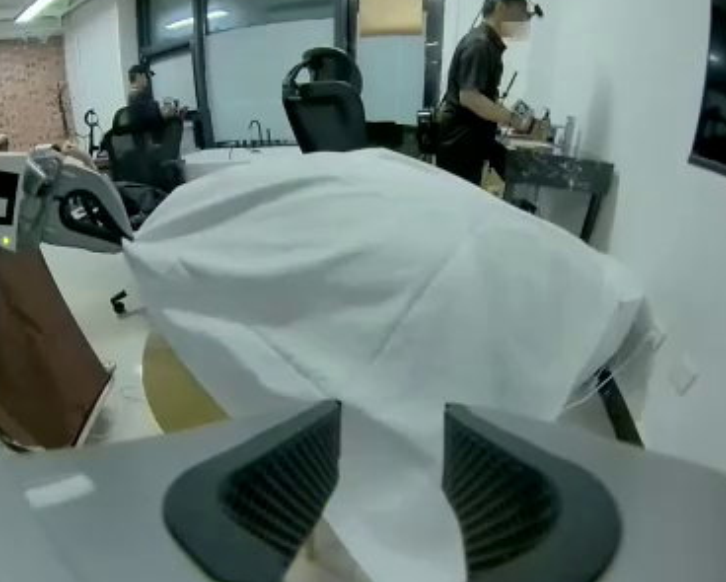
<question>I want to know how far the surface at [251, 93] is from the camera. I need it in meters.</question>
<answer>2.669 m.</answer>
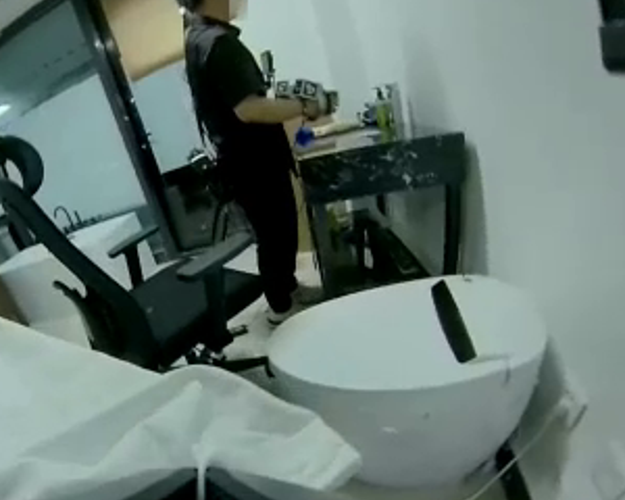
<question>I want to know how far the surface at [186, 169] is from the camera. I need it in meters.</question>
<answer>2.612 m.</answer>
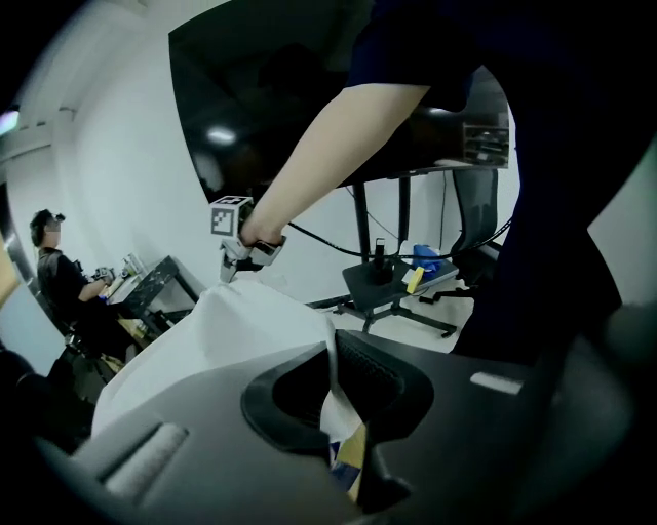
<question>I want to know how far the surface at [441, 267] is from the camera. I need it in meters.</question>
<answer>0.569 m.</answer>
